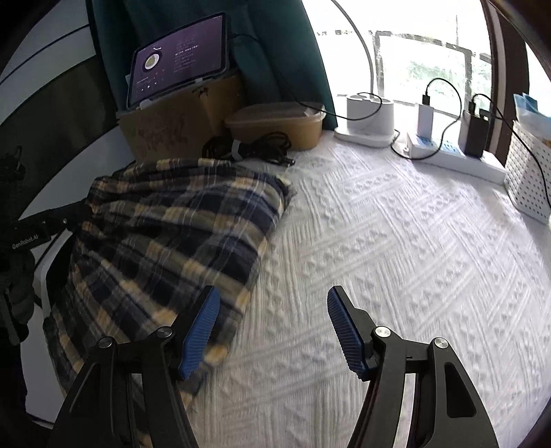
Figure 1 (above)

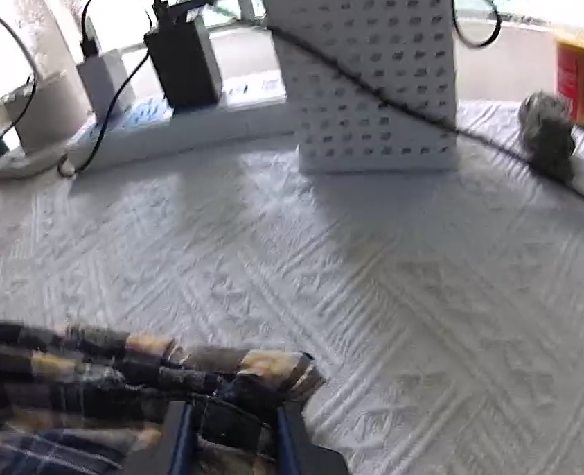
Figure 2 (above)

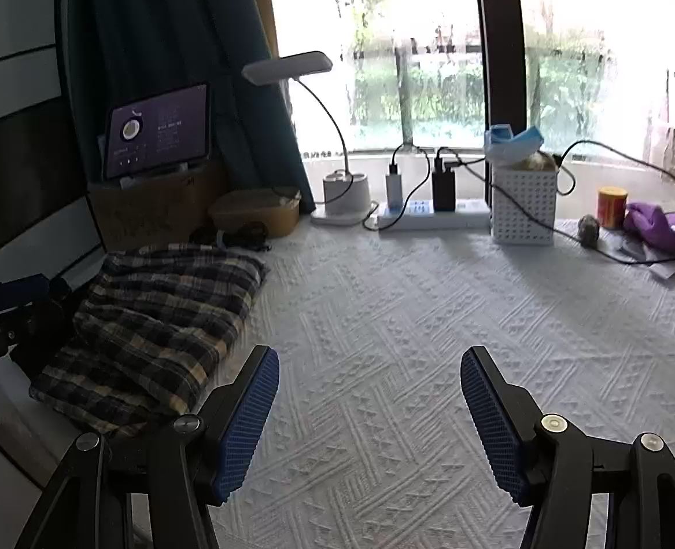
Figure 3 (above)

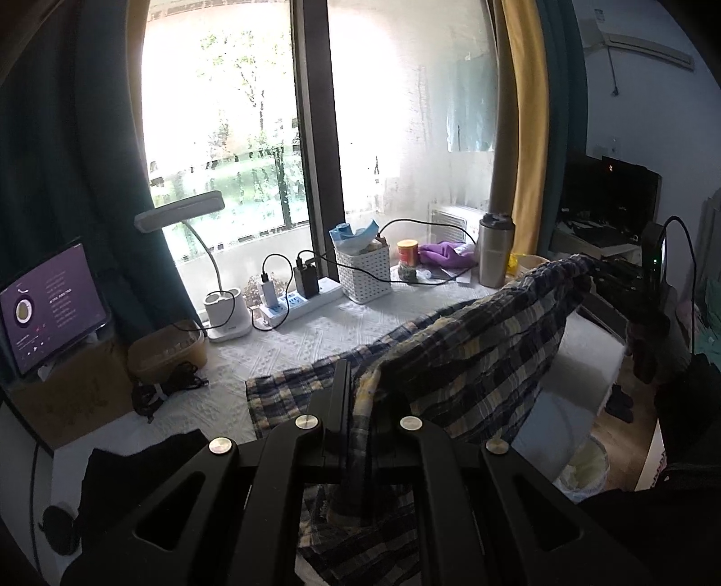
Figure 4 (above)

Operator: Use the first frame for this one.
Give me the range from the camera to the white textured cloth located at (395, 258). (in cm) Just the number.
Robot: 15.6
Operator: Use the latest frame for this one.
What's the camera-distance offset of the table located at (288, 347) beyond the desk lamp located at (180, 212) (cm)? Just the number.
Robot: 16.4
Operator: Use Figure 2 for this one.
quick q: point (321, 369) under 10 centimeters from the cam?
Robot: nope
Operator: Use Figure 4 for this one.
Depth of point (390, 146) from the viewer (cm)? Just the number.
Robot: 62.6
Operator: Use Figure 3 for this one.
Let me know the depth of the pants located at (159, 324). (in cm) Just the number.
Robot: 35.9
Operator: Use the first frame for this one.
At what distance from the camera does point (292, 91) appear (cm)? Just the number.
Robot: 32.5
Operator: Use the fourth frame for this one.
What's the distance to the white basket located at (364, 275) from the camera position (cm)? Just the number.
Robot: 57.4
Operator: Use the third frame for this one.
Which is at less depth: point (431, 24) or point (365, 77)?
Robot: point (431, 24)
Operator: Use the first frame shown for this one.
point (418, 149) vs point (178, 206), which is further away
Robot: point (418, 149)
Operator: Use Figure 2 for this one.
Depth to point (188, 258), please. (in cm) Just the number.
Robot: 21.0
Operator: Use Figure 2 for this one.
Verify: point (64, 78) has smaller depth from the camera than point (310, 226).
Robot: nope
